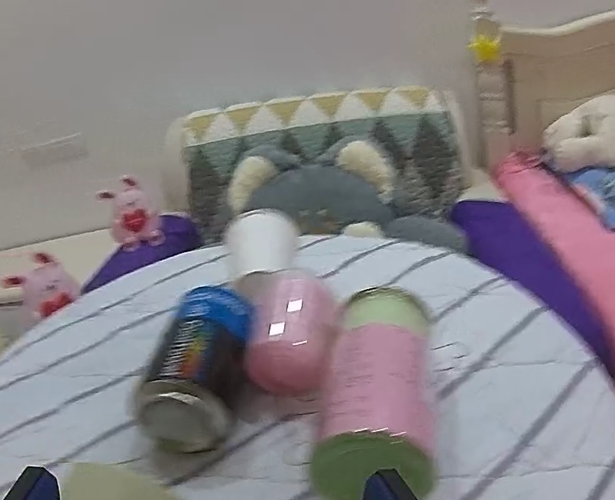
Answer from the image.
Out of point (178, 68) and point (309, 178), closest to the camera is point (309, 178).
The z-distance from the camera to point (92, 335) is 403 millimetres.
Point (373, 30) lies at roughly 1102 millimetres from the camera.
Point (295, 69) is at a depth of 1166 millimetres.
